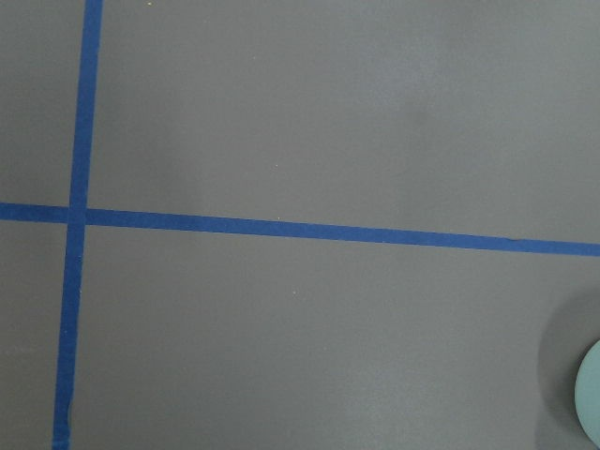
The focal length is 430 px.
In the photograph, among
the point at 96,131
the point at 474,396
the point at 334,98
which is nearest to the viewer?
the point at 96,131

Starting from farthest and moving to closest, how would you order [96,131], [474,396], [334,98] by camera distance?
1. [474,396]
2. [334,98]
3. [96,131]

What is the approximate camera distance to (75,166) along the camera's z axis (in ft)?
0.867

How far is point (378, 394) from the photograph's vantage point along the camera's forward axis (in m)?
0.307

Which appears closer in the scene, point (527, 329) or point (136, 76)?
point (136, 76)

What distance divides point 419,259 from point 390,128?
0.314ft

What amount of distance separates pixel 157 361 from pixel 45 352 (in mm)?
65

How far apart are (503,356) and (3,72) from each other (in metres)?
0.387

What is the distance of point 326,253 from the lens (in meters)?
0.299

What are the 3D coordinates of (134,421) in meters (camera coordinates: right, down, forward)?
(-0.103, 0.121, 0.271)

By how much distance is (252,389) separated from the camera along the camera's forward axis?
28.7 cm

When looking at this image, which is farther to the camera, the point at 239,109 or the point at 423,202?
the point at 423,202

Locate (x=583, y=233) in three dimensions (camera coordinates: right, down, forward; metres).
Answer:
(0.225, 0.006, 0.345)

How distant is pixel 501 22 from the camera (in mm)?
329

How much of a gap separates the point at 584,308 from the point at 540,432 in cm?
10.3

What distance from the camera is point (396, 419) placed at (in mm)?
310

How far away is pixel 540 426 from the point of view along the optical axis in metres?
0.336

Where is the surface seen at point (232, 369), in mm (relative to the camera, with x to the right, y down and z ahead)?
(-44, 94, 285)

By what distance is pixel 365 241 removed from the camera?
305 millimetres

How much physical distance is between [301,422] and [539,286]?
0.681ft

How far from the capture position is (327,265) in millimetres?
299

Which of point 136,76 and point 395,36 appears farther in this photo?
point 395,36

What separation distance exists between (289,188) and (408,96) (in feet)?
0.363
